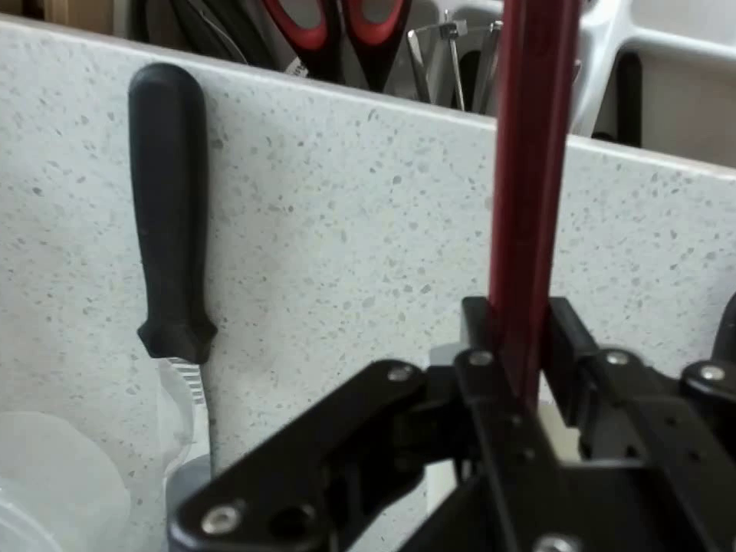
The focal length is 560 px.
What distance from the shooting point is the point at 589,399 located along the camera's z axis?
0.413 feet

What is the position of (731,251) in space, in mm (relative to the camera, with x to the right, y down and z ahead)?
(156, -10, 232)

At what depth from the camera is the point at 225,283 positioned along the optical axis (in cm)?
26.9

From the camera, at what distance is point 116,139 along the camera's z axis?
250mm

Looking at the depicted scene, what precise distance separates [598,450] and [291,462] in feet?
0.23

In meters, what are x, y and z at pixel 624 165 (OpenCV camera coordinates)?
(0.106, -0.046, 0.225)

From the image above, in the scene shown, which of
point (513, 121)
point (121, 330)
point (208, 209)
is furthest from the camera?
point (121, 330)

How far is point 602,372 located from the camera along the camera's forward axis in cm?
12.0

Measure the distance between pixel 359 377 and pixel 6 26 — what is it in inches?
8.78

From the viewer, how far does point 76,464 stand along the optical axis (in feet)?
0.99

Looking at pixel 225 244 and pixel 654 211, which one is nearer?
pixel 654 211

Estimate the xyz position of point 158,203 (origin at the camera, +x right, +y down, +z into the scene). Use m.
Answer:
(-0.086, -0.030, 0.239)

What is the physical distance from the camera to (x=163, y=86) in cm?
22.2

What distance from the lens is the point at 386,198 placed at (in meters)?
0.24

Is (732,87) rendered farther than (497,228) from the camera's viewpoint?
Yes

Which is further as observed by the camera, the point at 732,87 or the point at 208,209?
the point at 732,87

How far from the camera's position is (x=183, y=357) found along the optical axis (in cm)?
27.5

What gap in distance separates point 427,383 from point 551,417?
0.219ft

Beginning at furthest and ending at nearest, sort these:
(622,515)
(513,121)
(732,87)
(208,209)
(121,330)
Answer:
(732,87), (121,330), (208,209), (513,121), (622,515)

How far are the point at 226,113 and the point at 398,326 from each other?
120 millimetres

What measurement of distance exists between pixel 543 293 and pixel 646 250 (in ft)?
0.37

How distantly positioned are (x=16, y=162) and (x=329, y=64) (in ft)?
0.55

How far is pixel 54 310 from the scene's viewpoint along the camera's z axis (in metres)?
0.29
